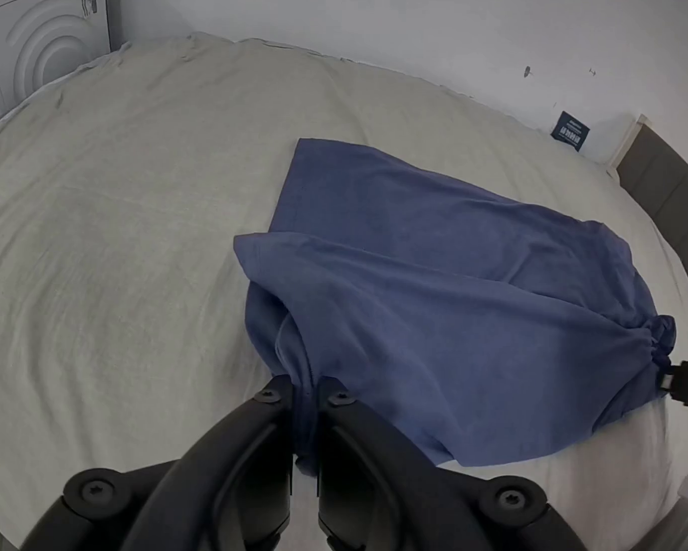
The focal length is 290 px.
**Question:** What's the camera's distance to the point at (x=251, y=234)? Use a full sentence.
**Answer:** The range from the camera to the point at (x=251, y=234) is 207 millimeters.

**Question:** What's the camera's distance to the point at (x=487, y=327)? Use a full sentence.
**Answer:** The range from the camera to the point at (x=487, y=327) is 221 millimeters.

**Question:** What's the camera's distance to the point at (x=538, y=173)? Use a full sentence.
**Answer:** The range from the camera to the point at (x=538, y=173) is 476 millimeters.

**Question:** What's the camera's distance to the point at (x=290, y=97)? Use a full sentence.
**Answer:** The range from the camera to the point at (x=290, y=97) is 399 millimeters.

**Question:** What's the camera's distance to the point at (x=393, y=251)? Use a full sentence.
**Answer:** The range from the camera to the point at (x=393, y=251) is 244 millimeters.

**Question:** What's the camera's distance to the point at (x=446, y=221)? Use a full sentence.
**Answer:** The range from the camera to the point at (x=446, y=221) is 286 millimeters.

